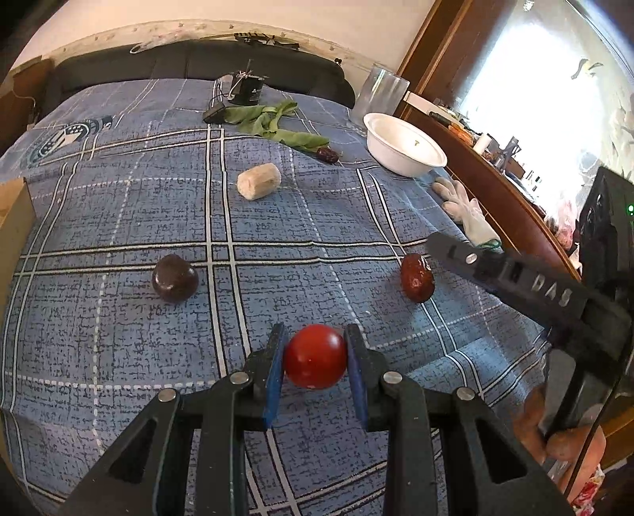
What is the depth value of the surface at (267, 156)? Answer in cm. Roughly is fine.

Approximately 22 cm.

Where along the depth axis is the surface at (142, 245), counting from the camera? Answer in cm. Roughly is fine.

Around 13 cm.

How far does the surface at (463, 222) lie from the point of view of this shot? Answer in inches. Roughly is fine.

It's 12 in away.

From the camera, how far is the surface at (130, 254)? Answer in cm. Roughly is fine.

The depth is 12 cm.

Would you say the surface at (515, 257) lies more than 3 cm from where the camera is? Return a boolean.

True

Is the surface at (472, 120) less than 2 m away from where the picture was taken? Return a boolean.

True

